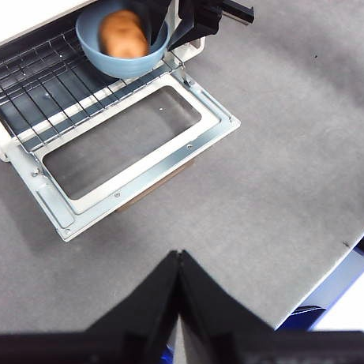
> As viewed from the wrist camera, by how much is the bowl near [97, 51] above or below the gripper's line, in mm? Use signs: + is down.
-76
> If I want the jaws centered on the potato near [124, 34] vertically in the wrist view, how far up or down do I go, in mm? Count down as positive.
-97
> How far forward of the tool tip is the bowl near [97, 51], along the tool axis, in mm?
398
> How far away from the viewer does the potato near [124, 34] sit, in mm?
468
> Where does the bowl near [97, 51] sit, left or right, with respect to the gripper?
left
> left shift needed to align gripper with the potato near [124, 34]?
yes
